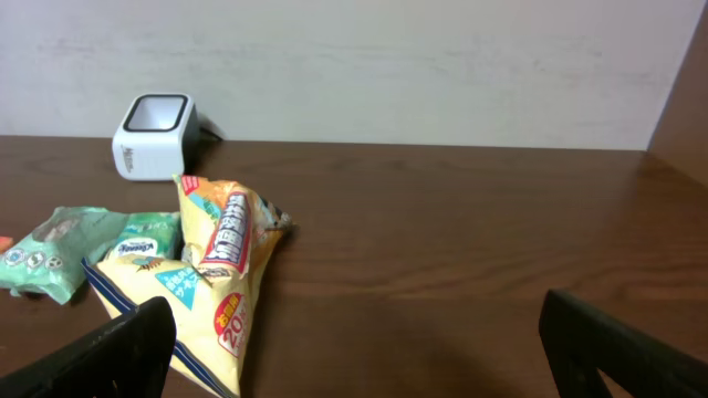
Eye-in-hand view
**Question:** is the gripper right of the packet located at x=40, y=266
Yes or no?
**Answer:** Yes.

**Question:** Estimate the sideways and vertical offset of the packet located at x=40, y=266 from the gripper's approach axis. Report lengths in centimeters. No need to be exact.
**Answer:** 26 left / 10 down

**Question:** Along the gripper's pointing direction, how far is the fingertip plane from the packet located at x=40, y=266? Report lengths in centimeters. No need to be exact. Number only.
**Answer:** 17

